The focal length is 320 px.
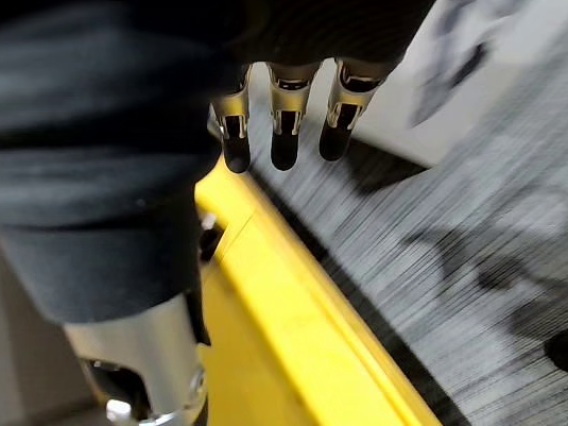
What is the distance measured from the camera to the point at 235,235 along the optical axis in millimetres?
579

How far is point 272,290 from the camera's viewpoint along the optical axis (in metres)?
0.53

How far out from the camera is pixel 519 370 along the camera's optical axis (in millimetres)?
514

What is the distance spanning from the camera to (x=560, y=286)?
47.6 cm

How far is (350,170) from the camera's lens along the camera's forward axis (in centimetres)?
66.6

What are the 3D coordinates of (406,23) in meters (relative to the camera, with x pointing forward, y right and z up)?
(0.064, 0.024, 0.037)

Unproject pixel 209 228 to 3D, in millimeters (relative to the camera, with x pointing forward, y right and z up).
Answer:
(601, -143, -30)

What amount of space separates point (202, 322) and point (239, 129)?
0.306ft

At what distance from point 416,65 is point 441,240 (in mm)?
330

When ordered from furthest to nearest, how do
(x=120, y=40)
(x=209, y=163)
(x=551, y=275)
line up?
(x=551, y=275), (x=209, y=163), (x=120, y=40)

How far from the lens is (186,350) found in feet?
0.24

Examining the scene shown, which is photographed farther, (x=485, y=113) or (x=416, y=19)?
(x=485, y=113)

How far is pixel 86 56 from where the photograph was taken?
4.0 cm

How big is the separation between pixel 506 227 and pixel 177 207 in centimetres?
56.7

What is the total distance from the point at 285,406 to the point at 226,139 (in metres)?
0.50

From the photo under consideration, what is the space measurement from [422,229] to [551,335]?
234mm

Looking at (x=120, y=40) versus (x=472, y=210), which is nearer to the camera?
(x=120, y=40)

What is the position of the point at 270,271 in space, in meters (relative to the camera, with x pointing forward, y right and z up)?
(0.532, -0.024, -0.098)

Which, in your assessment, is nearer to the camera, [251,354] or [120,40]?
[120,40]

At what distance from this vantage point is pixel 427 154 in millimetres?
562

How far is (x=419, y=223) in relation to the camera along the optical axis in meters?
0.59

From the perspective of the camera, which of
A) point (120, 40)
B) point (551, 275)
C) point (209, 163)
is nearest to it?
point (120, 40)
